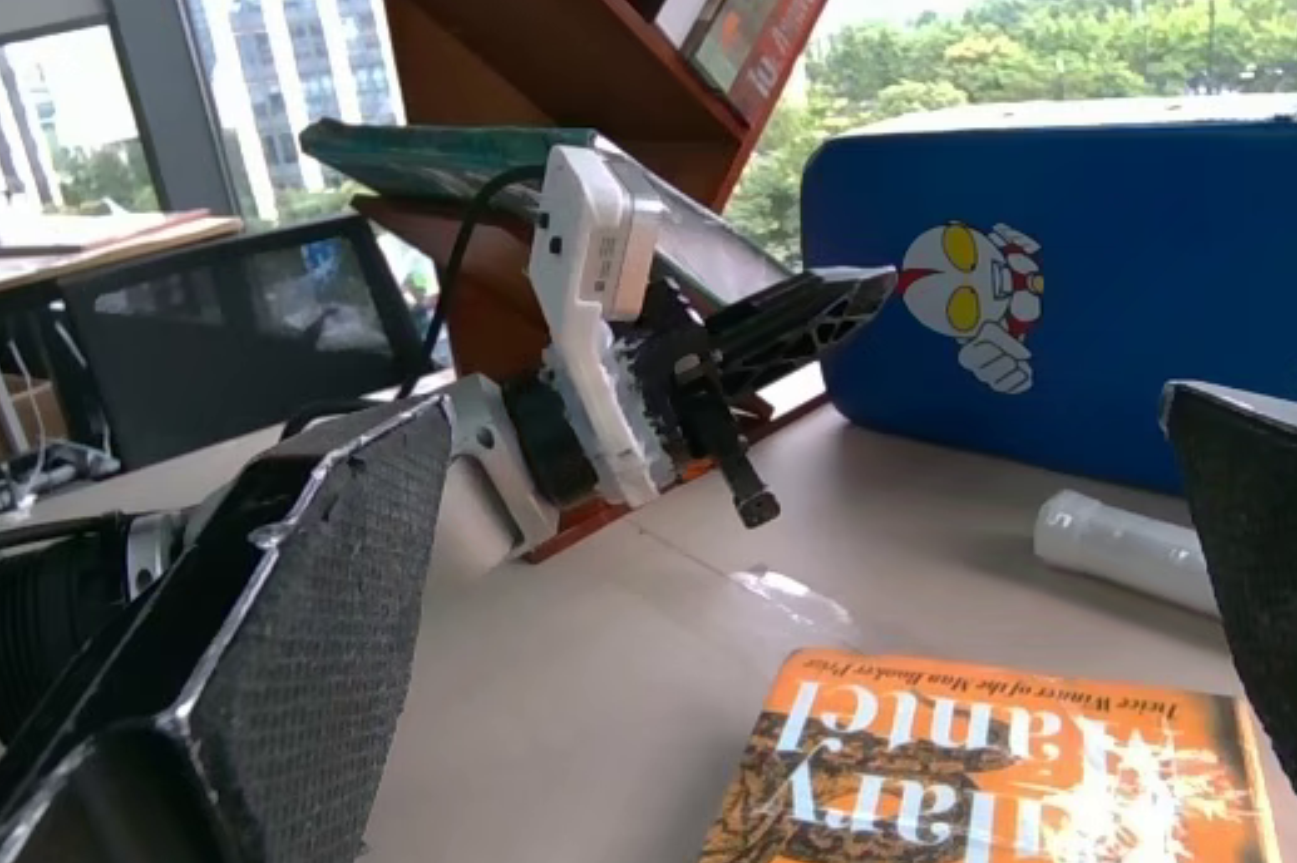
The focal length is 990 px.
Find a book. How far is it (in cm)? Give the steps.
Pixel: (919, 788)
Edge pixels: (733, 782), (1260, 782)
Apparent size = 1260 - 733 = 527 px
Physical size ≈ 13.4 cm
Distance = focal length · physical size / apparent size = 990 · 13.4 / 527 = 25.2 cm
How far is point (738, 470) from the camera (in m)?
0.316
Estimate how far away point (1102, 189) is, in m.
0.402
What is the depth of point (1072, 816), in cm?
24.3
